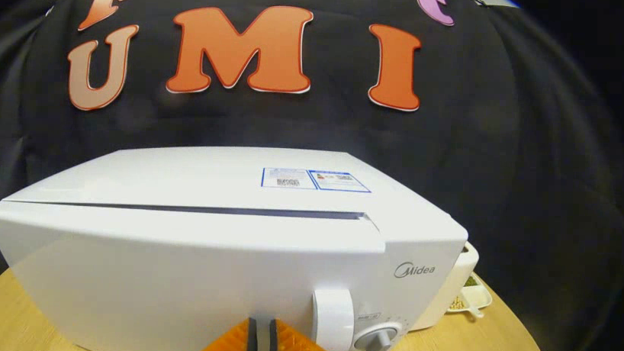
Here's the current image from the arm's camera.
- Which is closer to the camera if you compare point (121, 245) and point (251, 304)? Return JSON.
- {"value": "point (121, 245)"}
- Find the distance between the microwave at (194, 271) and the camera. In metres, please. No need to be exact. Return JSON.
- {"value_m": 0.11}
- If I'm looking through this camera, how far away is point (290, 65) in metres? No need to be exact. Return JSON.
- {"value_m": 0.54}
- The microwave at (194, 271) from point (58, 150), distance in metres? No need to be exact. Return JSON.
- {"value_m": 0.88}
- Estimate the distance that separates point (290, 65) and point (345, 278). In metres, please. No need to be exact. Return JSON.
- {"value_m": 0.56}
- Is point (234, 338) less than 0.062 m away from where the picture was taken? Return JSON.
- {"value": false}
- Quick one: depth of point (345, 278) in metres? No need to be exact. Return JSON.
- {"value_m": 0.12}
